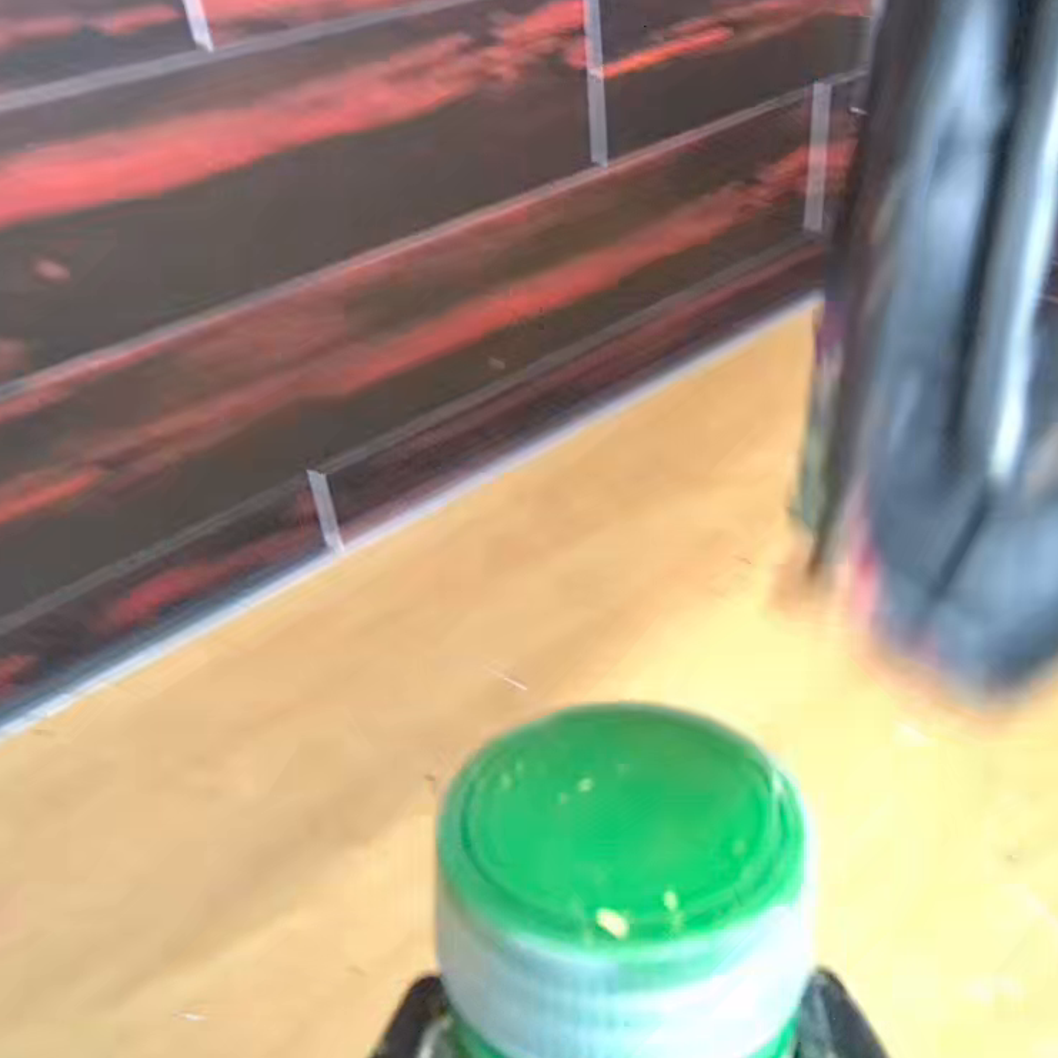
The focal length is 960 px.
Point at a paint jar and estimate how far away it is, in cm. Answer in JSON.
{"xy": [634, 945], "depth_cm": 6.7}
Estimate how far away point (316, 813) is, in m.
0.417
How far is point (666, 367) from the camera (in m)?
0.716
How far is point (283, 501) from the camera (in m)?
0.549
